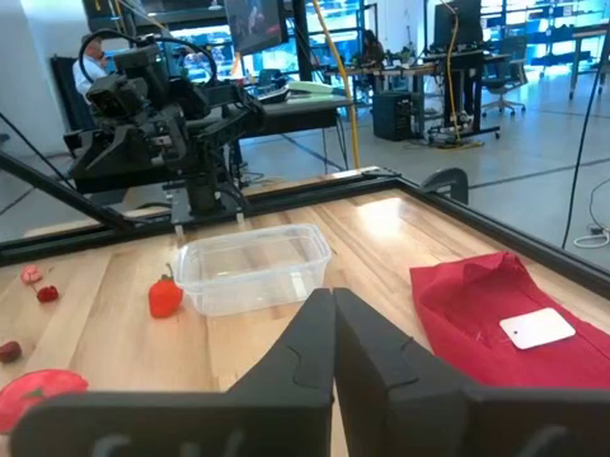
Prompt: As the gripper's camera sees it, which way, up or down, to aim at the red oval fruit at pixel (42, 385)? Reply in plain English.
Response: Seen from the hand camera, aiming at the red oval fruit at pixel (42, 385) calls for a shift down.

Prompt: Please say if the red oval fruit at pixel (42, 385) is on the left or right of the tool. Reply in plain English.
Response: With the gripper as reference, the red oval fruit at pixel (42, 385) sits to the left.

Prompt: How far laterally do the gripper fingers have to travel to be aligned with the cloth at pixel (478, 291)? Report lengths in meters. Round it. Reply in plain English.
Response: The horizontal offset in the image from the tool tip to the cloth at pixel (478, 291) is 0.16 m right.

